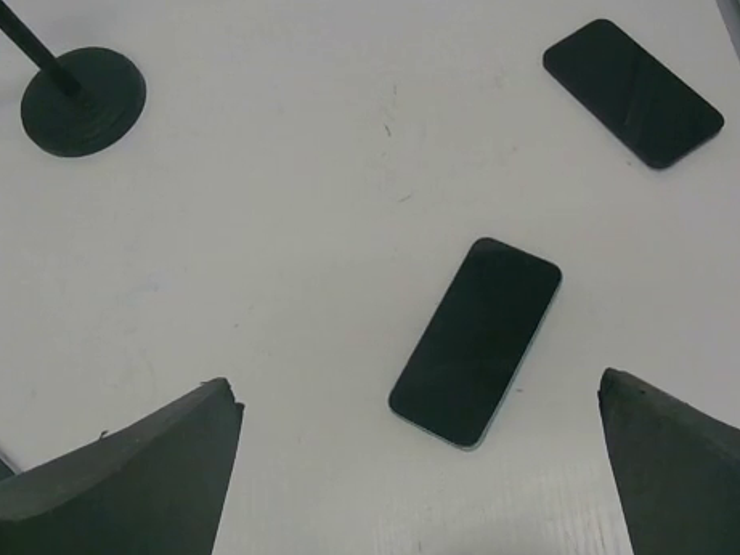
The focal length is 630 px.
Between the spot at (365, 47) and the spot at (207, 318), the lens is nearest to the spot at (207, 318).
The estimated distance from the spot at (207, 318) to the spot at (737, 470) is 0.43 m.
Between the spot at (737, 470) and the spot at (500, 448), the more distant from the lens is the spot at (500, 448).
Of the spot at (148, 149) and the spot at (193, 336), the one nearer the lens is the spot at (193, 336).
The camera is separated from the spot at (506, 68) by 0.52 m.
The direct distance between the spot at (506, 68) and the spot at (500, 448) works out to 0.31 m.
